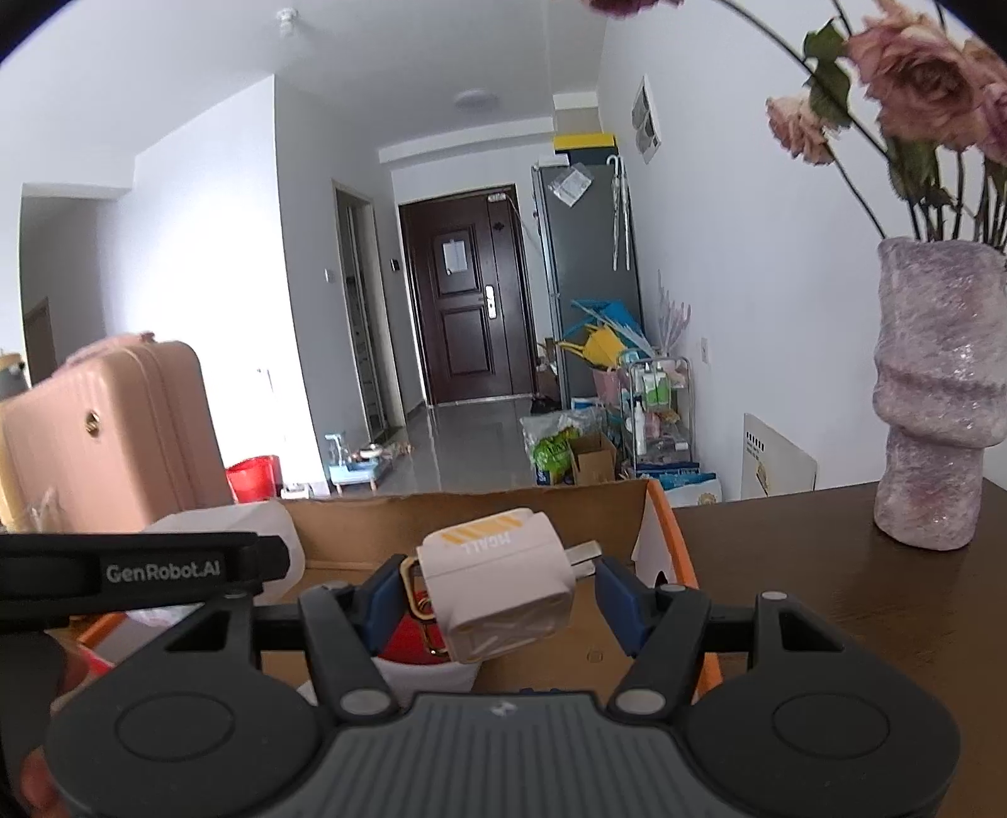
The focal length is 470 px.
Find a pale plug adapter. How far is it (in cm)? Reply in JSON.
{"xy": [498, 592], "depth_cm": 12.1}
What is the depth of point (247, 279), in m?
2.33
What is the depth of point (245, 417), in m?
2.62
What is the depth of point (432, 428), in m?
4.00
